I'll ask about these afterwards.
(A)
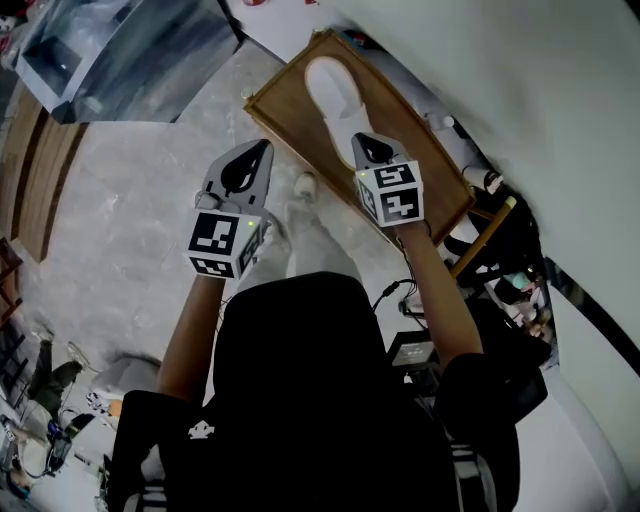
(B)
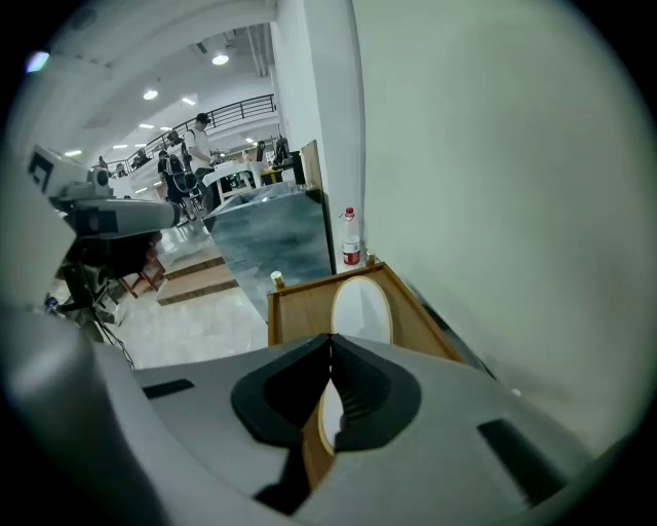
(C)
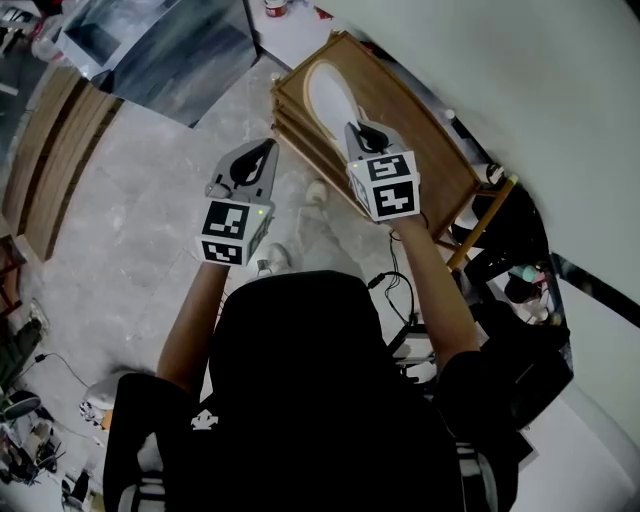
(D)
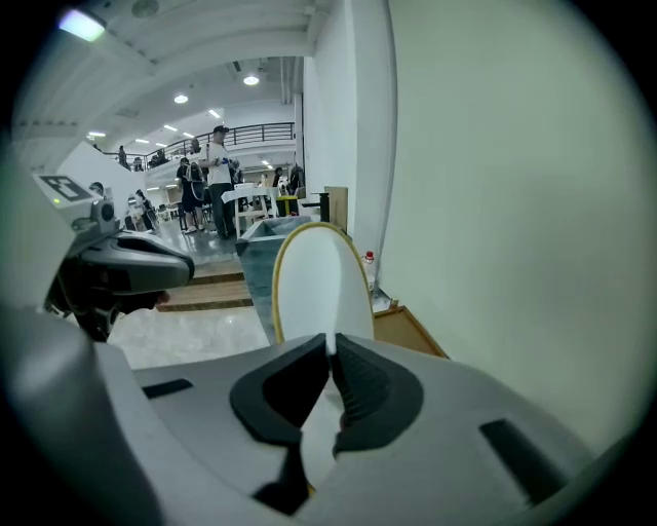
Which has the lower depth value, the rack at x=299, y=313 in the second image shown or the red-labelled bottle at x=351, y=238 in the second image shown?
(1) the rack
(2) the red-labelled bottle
1
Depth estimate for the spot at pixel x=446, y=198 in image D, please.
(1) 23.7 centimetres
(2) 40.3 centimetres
2
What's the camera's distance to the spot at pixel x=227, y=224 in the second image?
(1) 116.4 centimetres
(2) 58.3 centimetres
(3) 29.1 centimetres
2
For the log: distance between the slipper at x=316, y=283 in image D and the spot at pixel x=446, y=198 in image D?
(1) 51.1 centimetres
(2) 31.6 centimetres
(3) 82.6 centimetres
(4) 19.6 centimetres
1
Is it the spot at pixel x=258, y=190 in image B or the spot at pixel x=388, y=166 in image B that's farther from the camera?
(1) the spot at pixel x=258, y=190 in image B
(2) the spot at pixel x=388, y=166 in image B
1
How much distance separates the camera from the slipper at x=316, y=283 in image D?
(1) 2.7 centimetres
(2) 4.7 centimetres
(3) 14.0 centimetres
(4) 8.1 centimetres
3
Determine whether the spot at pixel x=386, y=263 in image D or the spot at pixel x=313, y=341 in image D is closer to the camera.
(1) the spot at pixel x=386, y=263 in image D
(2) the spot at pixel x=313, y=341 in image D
2
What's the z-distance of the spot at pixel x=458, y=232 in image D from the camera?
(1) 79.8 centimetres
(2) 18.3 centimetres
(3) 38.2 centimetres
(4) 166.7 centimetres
3
